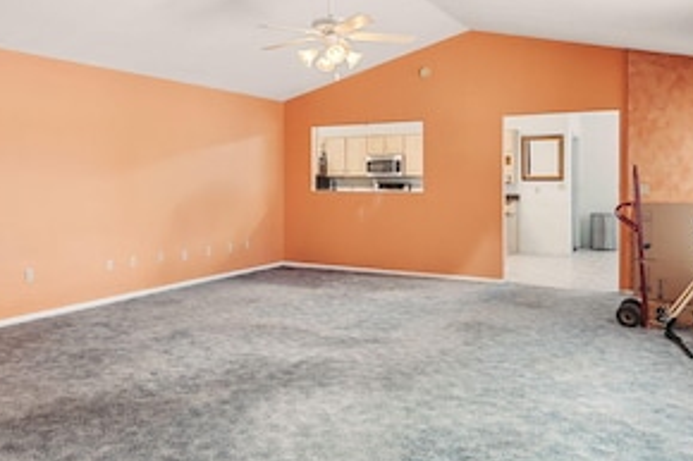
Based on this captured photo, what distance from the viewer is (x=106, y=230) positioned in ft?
23.3

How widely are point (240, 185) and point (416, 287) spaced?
2.89 m

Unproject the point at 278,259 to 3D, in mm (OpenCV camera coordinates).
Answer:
(-1098, 424, 10223)

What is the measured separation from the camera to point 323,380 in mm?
4477

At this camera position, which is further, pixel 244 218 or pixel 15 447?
pixel 244 218

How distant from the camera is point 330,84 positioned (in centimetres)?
968

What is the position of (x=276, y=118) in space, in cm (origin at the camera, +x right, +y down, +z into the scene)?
(-112, -174, 996)

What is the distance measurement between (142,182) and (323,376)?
13.3ft

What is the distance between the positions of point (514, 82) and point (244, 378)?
571cm

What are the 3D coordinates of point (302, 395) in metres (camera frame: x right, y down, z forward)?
(-0.29, 1.02, 4.18)

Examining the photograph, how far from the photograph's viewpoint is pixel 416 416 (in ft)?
12.6

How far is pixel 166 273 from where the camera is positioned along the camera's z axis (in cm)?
803

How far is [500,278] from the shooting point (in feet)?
28.9

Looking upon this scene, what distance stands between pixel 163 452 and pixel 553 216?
363 inches

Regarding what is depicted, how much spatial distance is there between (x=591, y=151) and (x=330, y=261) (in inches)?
227

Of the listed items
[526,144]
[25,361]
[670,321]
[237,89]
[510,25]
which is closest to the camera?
[25,361]

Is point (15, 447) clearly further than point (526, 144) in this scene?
No

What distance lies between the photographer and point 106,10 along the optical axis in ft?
18.5

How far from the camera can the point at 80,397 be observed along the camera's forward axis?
160 inches

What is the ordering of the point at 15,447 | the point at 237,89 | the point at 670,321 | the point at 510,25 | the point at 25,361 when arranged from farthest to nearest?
1. the point at 237,89
2. the point at 510,25
3. the point at 670,321
4. the point at 25,361
5. the point at 15,447

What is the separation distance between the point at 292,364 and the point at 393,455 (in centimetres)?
170

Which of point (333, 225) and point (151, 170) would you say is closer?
point (151, 170)

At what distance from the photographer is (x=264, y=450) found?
10.9ft
